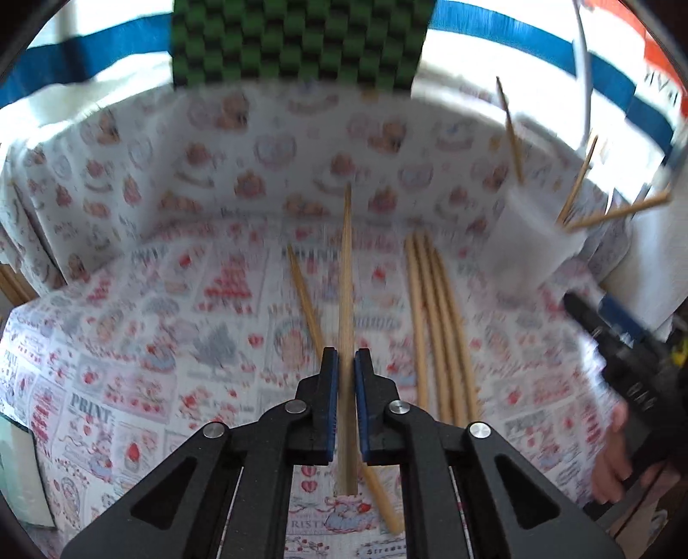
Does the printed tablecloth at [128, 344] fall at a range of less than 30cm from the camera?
Yep.
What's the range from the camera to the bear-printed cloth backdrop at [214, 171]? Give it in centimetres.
Estimated at 20.2cm.
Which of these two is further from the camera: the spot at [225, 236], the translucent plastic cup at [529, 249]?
The spot at [225, 236] is further away.
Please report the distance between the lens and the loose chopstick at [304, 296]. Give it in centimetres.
Close to 20.4cm.
